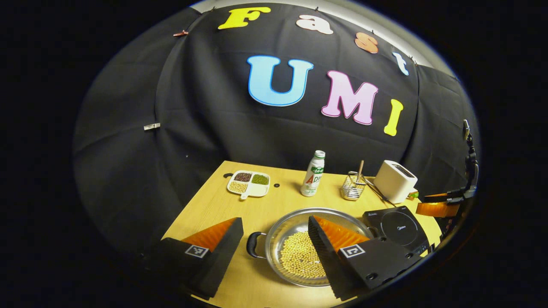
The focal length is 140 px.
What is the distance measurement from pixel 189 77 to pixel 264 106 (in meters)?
0.479

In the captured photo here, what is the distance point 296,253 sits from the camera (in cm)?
25.1

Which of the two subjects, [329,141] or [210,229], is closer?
[210,229]

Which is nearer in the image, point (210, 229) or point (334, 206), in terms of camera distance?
point (210, 229)

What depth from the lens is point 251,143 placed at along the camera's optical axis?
27.35 inches

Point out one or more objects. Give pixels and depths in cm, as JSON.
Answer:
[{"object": "wooden table", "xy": [214, 205], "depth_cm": 39.8}]

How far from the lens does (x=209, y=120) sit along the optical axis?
2.046ft

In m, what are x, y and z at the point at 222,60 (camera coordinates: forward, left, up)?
(0.504, 0.265, 0.563)

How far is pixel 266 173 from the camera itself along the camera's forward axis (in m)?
0.660

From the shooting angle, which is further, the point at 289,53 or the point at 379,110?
the point at 379,110

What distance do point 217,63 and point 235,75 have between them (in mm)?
145

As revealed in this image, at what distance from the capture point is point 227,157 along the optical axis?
2.326 ft

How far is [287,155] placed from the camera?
0.732m

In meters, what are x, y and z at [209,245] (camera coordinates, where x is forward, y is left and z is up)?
(0.077, 0.050, -0.079)

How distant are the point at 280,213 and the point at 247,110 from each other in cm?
53.6

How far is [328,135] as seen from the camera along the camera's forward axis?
696mm

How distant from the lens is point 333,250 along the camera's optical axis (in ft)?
0.233

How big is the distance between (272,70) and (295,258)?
2.673 feet
